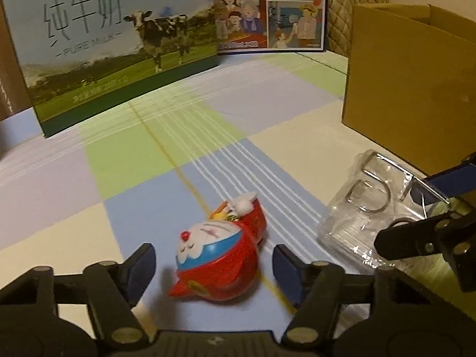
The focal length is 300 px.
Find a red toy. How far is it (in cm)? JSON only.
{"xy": [217, 254], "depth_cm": 14.2}
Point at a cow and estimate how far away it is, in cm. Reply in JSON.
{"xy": [159, 33], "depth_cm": 34.5}
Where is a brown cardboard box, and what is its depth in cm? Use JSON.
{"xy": [435, 82], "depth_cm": 17.9}
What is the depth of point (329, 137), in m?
0.28
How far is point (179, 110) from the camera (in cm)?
33.6
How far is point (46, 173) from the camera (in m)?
0.27
